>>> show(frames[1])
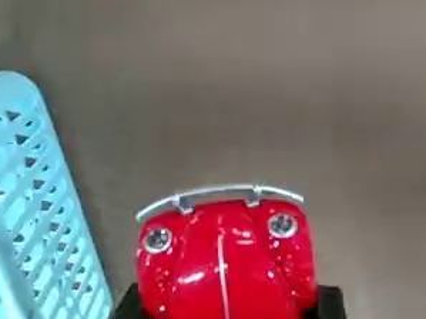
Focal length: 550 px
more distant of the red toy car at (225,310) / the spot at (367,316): spot at (367,316)
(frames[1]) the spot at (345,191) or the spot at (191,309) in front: spot at (191,309)
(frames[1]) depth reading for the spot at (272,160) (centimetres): 47.5
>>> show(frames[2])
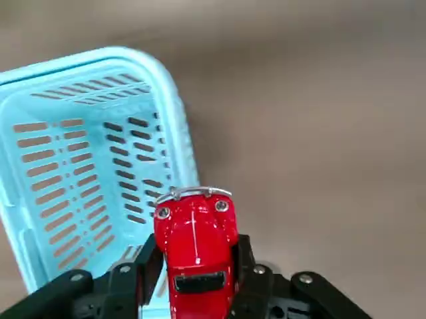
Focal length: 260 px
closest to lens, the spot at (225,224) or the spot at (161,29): spot at (225,224)
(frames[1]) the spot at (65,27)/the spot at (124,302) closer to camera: spot at (124,302)
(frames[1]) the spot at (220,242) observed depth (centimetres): 13.3
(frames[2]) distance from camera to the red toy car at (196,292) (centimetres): 12.5
